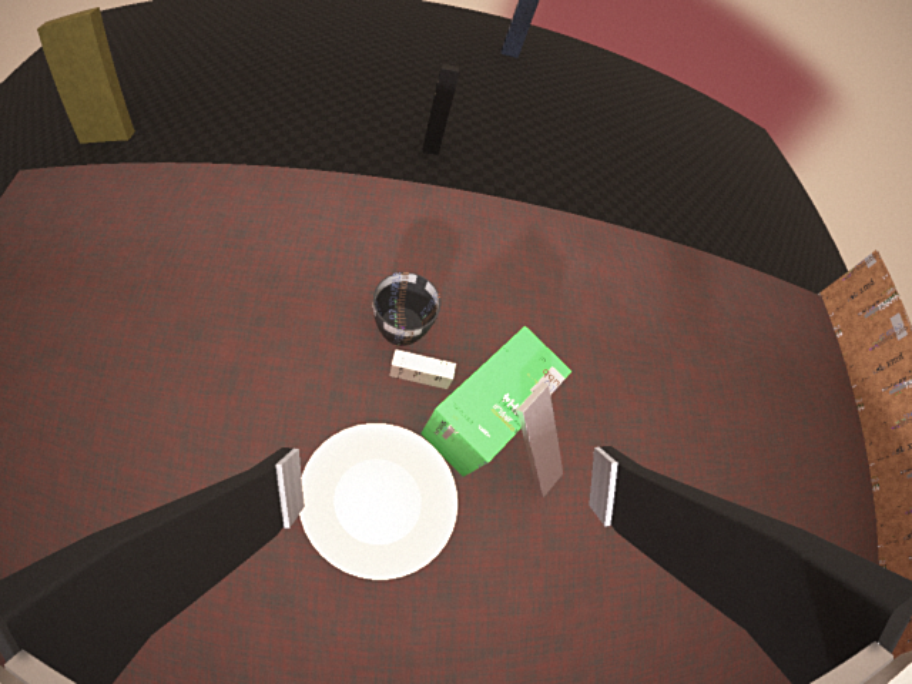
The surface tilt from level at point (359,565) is 27 deg.
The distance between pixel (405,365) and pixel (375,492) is 0.142 m.
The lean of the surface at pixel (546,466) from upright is 39 deg.
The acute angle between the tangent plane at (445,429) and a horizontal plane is 89 deg.
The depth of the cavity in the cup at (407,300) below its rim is 0.060 m.
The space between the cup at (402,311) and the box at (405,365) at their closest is 0.013 m.
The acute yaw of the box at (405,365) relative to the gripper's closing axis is 10 deg.
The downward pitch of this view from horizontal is 61 deg.
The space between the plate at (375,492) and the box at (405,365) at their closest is 0.063 m.
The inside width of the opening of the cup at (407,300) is 0.073 m.
